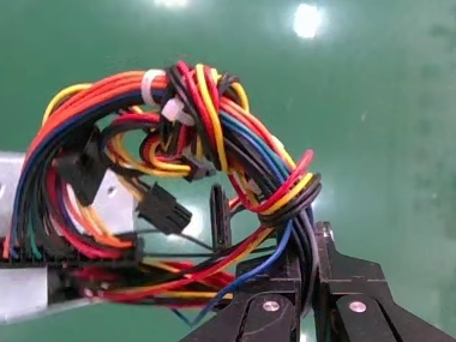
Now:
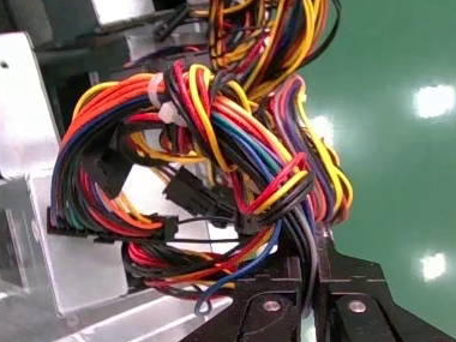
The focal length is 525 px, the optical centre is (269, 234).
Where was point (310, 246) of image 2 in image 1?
on the gripper
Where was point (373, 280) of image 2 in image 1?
on the gripper
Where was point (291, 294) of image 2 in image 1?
on the gripper
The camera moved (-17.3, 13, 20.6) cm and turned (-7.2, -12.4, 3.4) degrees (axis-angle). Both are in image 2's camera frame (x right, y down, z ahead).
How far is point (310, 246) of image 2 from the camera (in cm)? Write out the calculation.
In image 1: it moves with the camera, so can't triangulate
Depth by eye ≈ 14.2 cm
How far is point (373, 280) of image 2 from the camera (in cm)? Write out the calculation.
In image 1: it moves with the camera, so can't triangulate
Depth by eye ≈ 13.1 cm
